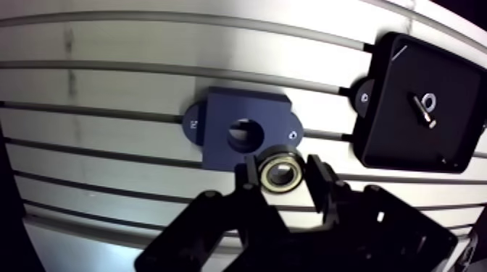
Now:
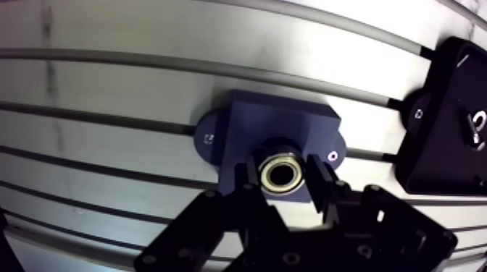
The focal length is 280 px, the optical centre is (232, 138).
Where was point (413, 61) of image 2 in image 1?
[356, 55]
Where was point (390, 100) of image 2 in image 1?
[340, 88]
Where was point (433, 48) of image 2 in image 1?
[372, 43]
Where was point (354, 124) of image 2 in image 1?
[309, 109]
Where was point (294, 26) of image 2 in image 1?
[254, 36]
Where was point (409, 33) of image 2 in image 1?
[349, 33]
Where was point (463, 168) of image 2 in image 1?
[422, 147]
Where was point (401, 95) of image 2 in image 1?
[349, 84]
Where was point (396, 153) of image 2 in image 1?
[351, 133]
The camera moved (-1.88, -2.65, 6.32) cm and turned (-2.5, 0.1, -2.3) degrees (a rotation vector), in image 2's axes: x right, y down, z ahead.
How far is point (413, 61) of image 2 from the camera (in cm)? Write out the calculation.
Match in image 1: (356, 55)
Lens distortion: too large to triangulate
Estimated depth: about 18.1 cm
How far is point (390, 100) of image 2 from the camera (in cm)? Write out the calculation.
Match in image 1: (340, 88)
Lens distortion: too large to triangulate
Estimated depth: about 20.7 cm
